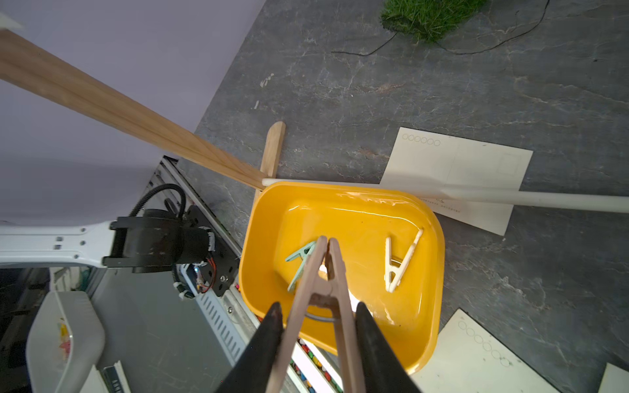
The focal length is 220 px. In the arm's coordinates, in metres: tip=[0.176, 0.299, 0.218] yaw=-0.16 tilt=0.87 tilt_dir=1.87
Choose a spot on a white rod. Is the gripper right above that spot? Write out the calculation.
White rod: pixel (459, 193)
Where the gripper would land: (317, 316)
Error right in the image ≈ 0.080 m
Error up in the image ≈ 0.094 m
Image right, in the arm's axes = (cos(yaw), sin(yaw)) = (cos(-0.16), sin(-0.16)) = (0.987, -0.159)
Image up, in the arm's axes = (-sin(yaw), cos(yaw)) = (0.159, 0.987)
Move = error right * image right + error up * image up = 0.080 * (0.987, -0.159) + 0.094 * (0.159, 0.987) = (0.094, 0.080) m
Target = tip + move = (0.176, 0.299) + (0.094, 0.080) = (0.270, 0.379) m
Distance to move = sqrt(0.094^2 + 0.080^2) = 0.123 m
Lined up (within 0.02 m)? 0.123 >= 0.02, so no
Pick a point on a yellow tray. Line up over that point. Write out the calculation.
Yellow tray: pixel (298, 212)
Where the gripper would land: (317, 316)
Error right in the image ≈ -0.139 m
Error up in the image ≈ 0.094 m
Image right, in the arm's axes = (cos(yaw), sin(yaw)) = (cos(-0.16), sin(-0.16)) = (0.987, -0.159)
Image up, in the arm's axes = (-sin(yaw), cos(yaw)) = (0.159, 0.987)
Move = error right * image right + error up * image up = -0.139 * (0.987, -0.159) + 0.094 * (0.159, 0.987) = (-0.122, 0.115) m
Target = tip + move = (0.176, 0.299) + (-0.122, 0.115) = (0.054, 0.414) m
Distance to move = sqrt((-0.122)^2 + 0.115^2) = 0.168 m
Lined up already (within 0.02 m)? 0.168 >= 0.02, so no
